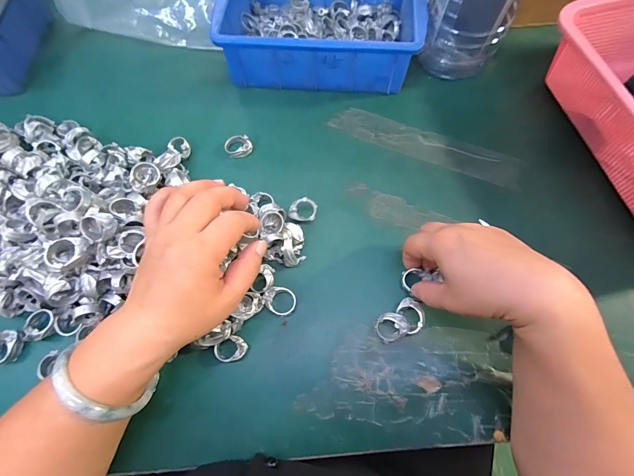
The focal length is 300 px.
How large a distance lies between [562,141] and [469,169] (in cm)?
12.1

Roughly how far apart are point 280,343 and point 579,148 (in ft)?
1.333

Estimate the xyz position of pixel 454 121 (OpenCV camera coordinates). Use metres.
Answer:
(0.173, -0.146, 0.382)

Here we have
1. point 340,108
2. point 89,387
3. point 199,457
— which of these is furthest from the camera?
point 340,108

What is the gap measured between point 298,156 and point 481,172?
214mm

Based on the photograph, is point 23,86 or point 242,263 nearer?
point 242,263

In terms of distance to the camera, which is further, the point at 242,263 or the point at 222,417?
the point at 222,417

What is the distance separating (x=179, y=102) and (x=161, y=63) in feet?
0.259

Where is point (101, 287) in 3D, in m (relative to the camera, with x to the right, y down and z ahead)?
(-0.200, 0.046, 0.283)

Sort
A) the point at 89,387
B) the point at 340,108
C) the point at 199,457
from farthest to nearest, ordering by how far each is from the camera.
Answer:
the point at 340,108 → the point at 199,457 → the point at 89,387

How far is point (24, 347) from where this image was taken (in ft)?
0.947

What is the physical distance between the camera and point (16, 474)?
19.3 cm

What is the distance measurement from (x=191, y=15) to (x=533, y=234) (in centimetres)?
49.5

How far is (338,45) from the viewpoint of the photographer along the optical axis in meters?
0.346

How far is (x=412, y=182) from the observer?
352 mm

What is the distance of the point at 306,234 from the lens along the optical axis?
1.079 feet

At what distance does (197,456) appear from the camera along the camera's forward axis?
0.259 meters

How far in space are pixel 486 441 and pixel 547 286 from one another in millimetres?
158

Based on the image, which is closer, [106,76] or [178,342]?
[178,342]

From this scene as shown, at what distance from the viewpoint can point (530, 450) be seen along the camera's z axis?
0.764 feet

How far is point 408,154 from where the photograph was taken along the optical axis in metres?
0.361

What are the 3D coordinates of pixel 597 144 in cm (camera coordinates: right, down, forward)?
(31.3, -10.4, 34.0)

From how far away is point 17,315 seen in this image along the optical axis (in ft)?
0.959
